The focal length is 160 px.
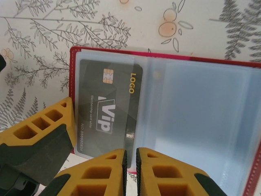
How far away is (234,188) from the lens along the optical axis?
11.8 centimetres

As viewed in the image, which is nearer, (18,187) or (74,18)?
(18,187)

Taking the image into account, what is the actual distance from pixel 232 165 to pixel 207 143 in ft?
0.07

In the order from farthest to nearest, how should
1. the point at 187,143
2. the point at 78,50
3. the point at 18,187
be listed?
the point at 78,50, the point at 187,143, the point at 18,187

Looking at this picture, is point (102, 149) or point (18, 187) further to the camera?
point (102, 149)

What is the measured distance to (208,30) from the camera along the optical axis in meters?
0.11

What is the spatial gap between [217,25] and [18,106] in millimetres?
213

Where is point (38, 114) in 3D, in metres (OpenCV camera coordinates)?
(-0.067, 0.012, 0.115)

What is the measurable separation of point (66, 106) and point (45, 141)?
0.04 meters

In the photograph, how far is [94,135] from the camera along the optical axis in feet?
0.47

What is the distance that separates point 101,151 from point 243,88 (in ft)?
0.40

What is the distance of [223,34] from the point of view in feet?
0.35

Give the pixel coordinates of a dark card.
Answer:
[110,110]

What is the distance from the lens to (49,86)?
0.540 feet

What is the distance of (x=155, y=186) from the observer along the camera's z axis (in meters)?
0.06

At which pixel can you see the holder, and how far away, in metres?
[195, 123], 0.120 metres

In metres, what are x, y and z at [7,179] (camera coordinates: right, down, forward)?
(-0.069, 0.046, 0.090)

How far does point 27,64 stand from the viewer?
6.72 inches

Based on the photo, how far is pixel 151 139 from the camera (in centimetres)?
13.4
